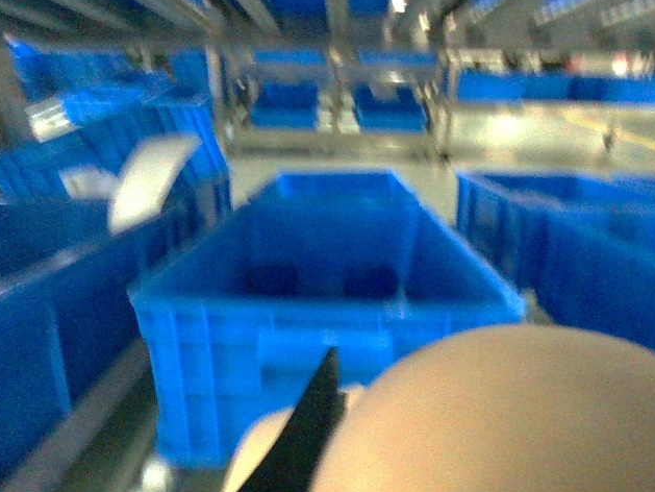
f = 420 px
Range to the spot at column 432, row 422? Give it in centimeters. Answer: 7.1cm
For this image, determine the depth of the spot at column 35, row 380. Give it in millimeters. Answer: 381mm
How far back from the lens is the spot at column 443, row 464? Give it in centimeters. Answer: 6.4cm
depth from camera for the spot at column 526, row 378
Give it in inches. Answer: 3.0in
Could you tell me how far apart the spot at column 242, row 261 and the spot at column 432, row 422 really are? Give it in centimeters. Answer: 64.0cm
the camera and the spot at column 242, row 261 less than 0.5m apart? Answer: No
